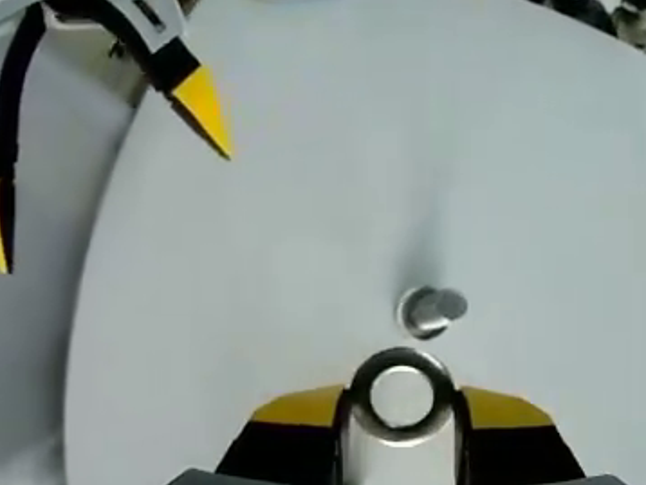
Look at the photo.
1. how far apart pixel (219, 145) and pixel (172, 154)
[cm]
about 11.6 centimeters
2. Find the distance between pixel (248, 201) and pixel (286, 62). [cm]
about 13.3 centimeters
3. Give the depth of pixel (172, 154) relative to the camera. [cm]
about 28.4 centimeters
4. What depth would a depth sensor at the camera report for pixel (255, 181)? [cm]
about 27.8 centimeters
